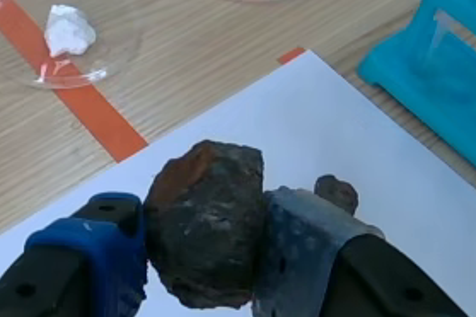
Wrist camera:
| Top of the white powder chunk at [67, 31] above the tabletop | 1.7cm. |
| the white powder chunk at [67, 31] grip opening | 2.5cm. |
